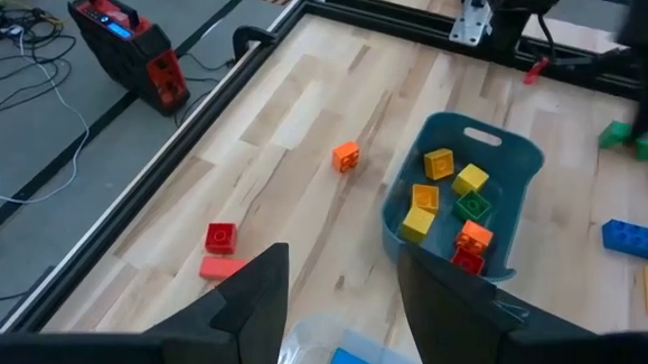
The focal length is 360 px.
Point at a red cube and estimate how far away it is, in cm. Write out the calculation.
Position in the image: (221, 242)
Endpoints: (206, 238), (236, 238)
Size in the image = 236 − 206 = 30 px
True size ≈ 3.7 cm
Depth = focal length × true size ÷ size in the image = 360 × 3.7 ÷ 30 = 44.4 cm
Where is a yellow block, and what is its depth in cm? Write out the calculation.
Position in the image: (471, 178)
Endpoints: (461, 193), (478, 168)
Size in the image = √((478 − 461)² + (193 − 168)²) = 30 px
True size ≈ 3.8 cm
Depth = focal length × true size ÷ size in the image = 360 × 3.8 ÷ 30 = 45.6 cm
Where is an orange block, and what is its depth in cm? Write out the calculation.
Position in the image: (345, 157)
Endpoints: (345, 142), (345, 171)
Size in the image = 171 − 142 = 29 px
True size ≈ 4.0 cm
Depth = focal length × true size ÷ size in the image = 360 × 4.0 ÷ 29 = 49.7 cm
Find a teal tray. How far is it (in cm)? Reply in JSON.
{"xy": [486, 146], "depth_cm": 46.9}
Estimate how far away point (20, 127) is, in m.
1.724
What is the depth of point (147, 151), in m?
1.629
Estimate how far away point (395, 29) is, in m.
0.672
